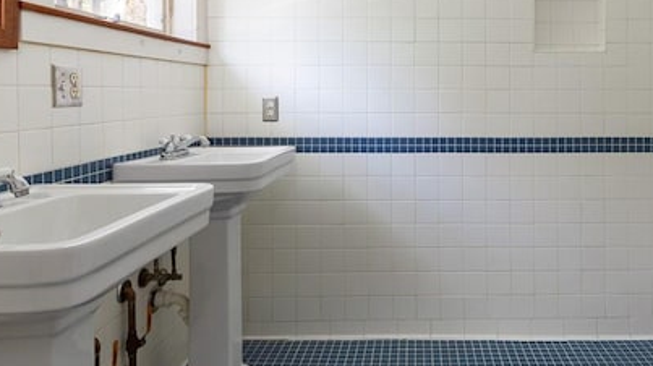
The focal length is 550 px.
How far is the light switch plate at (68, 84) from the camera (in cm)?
168.4
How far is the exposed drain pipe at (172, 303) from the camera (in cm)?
211.0
